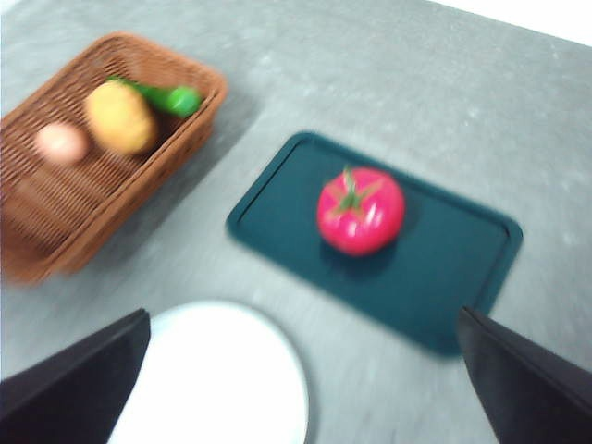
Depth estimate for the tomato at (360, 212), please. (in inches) 14.1
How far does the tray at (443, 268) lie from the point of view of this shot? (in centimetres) 39.6
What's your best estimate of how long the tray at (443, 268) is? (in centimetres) 26.3
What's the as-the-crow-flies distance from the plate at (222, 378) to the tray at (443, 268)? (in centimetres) 22.6
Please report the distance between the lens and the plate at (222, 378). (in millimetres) 367
